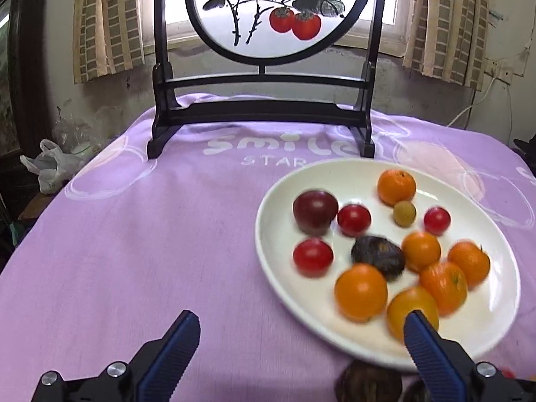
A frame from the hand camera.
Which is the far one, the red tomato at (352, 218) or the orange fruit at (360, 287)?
The red tomato is further away.
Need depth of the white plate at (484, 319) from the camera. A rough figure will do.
The white plate at (484, 319) sits about 18 centimetres away.
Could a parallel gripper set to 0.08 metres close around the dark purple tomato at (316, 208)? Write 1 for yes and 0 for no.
1
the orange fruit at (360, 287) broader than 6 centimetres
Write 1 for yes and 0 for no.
0
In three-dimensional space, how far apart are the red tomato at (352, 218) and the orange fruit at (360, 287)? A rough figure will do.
approx 8 centimetres
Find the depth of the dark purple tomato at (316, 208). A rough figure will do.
It's 23 centimetres away.
